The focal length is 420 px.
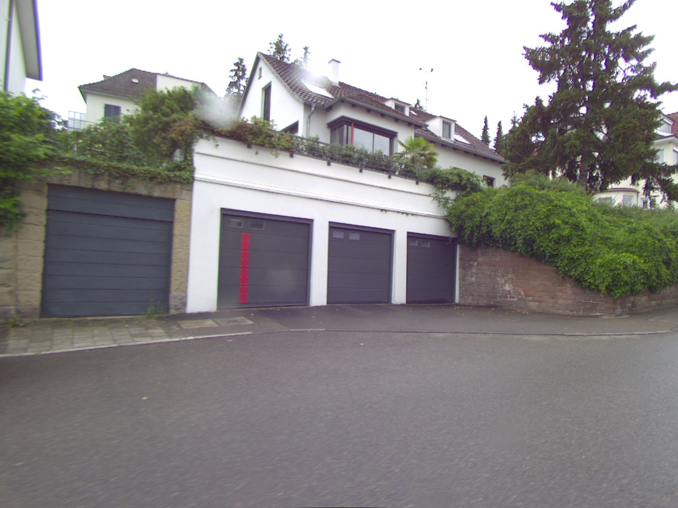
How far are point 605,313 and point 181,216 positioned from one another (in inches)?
430

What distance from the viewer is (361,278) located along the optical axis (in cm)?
1327

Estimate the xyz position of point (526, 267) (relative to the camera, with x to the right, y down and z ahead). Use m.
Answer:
(5.94, 0.40, 13.13)

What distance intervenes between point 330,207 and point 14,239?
295 inches

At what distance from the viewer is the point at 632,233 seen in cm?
1163

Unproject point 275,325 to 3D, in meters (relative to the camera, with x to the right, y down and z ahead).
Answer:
(-1.31, 1.42, 8.63)

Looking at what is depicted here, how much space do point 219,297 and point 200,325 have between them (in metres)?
2.41

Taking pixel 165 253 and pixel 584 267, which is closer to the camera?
pixel 165 253

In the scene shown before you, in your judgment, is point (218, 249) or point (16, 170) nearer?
point (16, 170)

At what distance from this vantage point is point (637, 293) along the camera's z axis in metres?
11.8

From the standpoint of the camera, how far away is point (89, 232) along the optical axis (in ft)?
30.6

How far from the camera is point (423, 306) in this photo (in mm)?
12182

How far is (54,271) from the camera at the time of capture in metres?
8.89

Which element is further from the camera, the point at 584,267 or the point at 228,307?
the point at 584,267

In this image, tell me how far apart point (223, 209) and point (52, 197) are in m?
3.57

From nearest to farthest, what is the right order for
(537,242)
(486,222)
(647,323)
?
(647,323) < (537,242) < (486,222)

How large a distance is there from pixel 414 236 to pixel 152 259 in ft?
27.8

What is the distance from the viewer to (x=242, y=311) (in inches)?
386

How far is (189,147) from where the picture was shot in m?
10.5

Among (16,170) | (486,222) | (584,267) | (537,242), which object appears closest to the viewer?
(16,170)

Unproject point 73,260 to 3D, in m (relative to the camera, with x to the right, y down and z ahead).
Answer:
(-5.74, 0.13, 9.10)

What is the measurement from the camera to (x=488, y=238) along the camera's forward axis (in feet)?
46.5

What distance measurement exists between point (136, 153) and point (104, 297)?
3299mm
